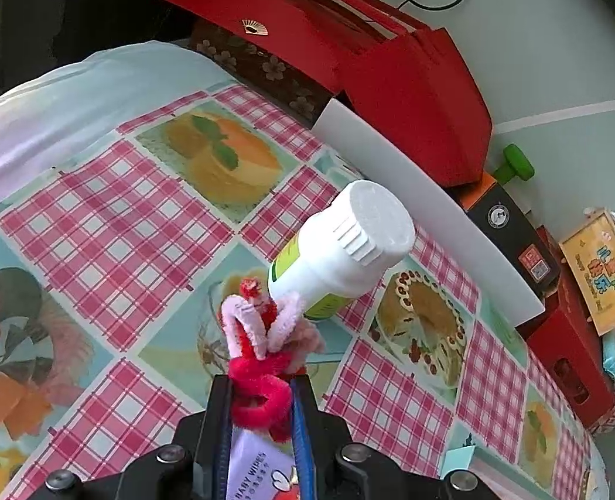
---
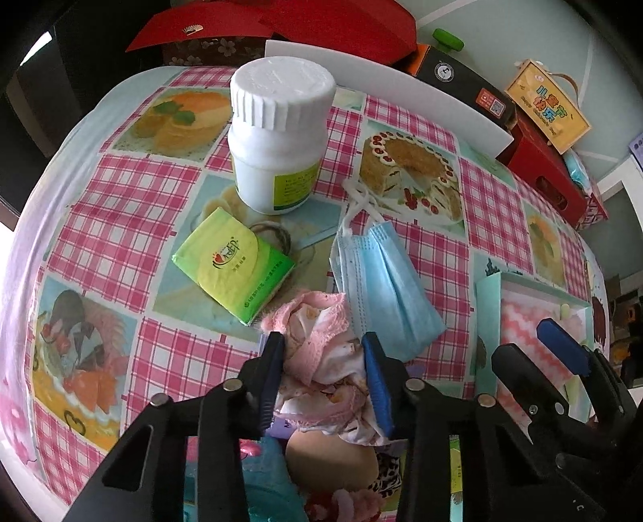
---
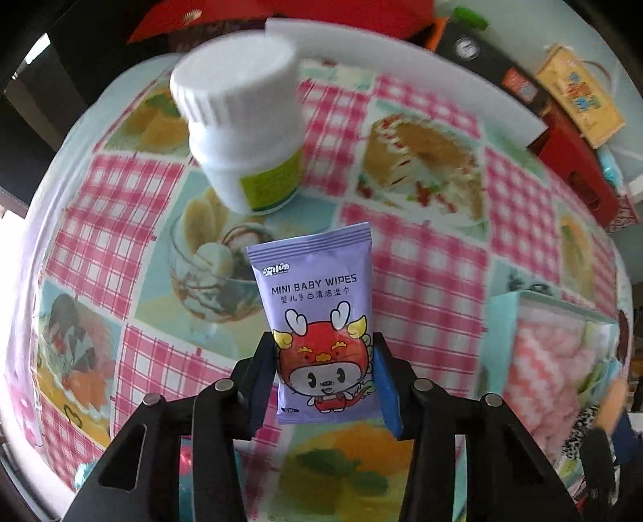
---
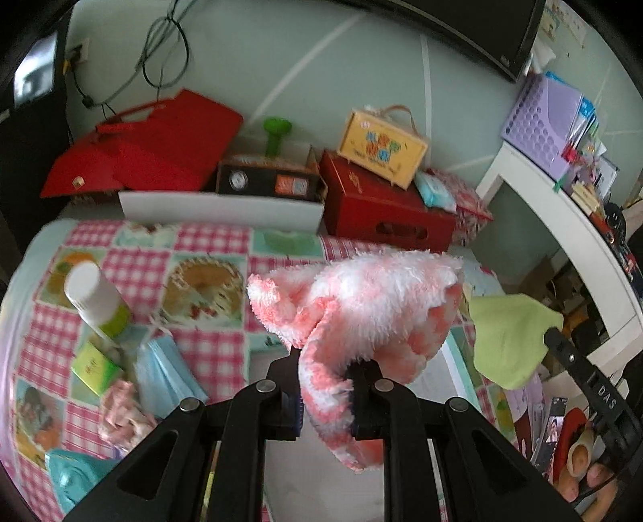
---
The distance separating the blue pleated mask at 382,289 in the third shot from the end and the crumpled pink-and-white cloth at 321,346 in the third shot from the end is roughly 2 inches.
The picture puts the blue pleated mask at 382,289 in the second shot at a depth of 6 inches.
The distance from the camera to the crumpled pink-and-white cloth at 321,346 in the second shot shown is 4 inches.
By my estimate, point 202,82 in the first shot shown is 14 inches from the camera.
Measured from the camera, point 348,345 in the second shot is 4 inches away.
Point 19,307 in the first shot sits 6 inches from the camera.
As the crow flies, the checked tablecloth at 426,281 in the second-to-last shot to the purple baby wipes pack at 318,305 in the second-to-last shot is 3 inches.
